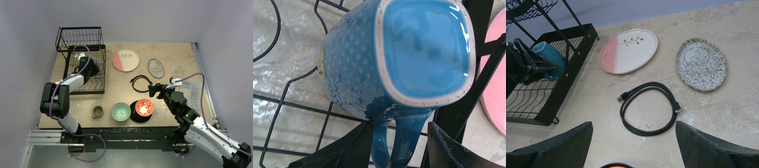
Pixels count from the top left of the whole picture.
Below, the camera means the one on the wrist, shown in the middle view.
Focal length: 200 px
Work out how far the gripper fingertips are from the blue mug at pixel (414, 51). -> 0.08 meters
